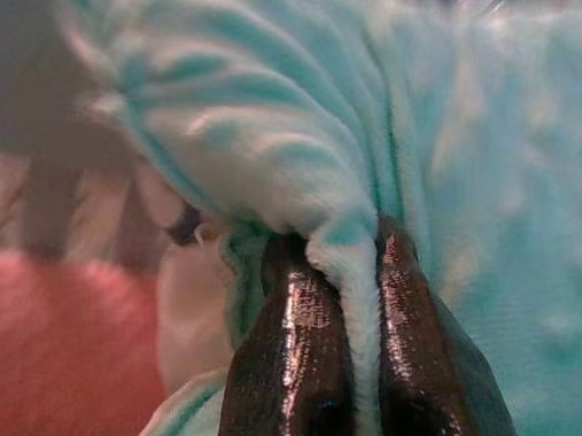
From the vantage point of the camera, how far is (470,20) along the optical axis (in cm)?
14.3

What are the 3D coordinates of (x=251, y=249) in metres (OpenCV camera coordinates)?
(-0.008, 0.007, 0.102)

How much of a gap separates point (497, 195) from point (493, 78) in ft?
0.14

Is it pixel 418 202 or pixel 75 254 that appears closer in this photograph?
pixel 418 202

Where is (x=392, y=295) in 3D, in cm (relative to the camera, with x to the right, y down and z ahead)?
(1.5, 1.1, 6.9)

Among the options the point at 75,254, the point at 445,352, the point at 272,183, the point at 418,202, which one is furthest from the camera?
the point at 75,254

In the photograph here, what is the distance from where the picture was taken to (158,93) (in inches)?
4.17

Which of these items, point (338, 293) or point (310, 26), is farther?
point (310, 26)

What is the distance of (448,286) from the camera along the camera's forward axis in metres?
0.10

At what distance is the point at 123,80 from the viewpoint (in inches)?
4.41

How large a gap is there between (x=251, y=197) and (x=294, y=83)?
32mm

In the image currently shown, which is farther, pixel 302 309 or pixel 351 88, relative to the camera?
pixel 351 88

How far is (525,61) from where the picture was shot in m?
0.14

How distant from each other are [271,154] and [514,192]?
0.213 feet

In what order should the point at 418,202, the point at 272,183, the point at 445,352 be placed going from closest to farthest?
the point at 445,352 < the point at 272,183 < the point at 418,202

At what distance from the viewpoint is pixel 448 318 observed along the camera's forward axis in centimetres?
6.8

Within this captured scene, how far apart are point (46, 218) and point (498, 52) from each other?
0.46 m

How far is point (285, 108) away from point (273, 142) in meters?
0.01

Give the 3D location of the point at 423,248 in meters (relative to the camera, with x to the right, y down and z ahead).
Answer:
(0.029, 0.007, 0.100)

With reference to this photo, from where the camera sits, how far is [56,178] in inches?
18.08

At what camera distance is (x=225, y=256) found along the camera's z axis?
10.5 cm

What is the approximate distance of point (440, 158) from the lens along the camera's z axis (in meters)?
0.12

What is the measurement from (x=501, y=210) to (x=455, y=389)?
0.06m
